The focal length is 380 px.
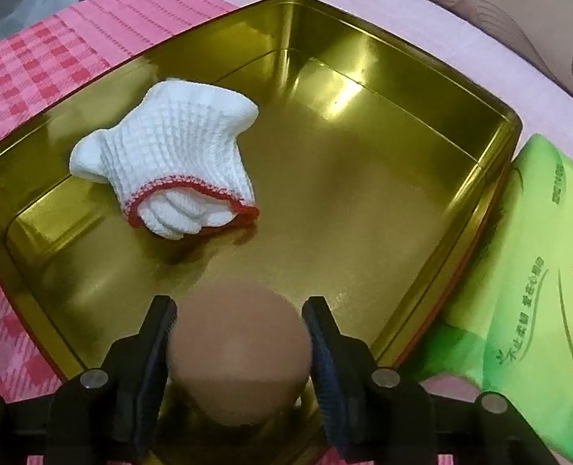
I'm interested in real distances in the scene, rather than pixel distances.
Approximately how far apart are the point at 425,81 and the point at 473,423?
19.4 cm

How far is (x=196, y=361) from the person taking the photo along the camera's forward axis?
8.8cm

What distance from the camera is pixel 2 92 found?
21.4cm

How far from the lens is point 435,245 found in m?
0.183

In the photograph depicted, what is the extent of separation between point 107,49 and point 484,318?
29.9cm

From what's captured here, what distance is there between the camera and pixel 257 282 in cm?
16.4

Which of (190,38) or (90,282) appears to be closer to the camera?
(90,282)

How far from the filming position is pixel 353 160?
0.207 metres

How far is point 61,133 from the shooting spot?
15.5 centimetres

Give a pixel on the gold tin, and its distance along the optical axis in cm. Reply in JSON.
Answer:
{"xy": [495, 137], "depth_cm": 19.3}

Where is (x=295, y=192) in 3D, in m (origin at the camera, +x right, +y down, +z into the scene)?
(0.005, -0.020, 0.191)

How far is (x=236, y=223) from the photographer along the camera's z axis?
0.175 metres

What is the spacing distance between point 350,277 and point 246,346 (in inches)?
3.45

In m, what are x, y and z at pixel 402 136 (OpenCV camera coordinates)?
(0.072, -0.058, 0.220)

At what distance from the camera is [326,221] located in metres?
0.185

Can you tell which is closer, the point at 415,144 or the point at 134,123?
the point at 134,123

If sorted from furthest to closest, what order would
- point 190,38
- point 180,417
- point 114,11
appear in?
point 114,11 > point 190,38 > point 180,417

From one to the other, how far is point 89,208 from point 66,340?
0.067 metres

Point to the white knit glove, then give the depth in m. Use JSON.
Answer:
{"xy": [173, 168], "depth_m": 0.141}

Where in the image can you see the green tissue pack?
[565, 277]
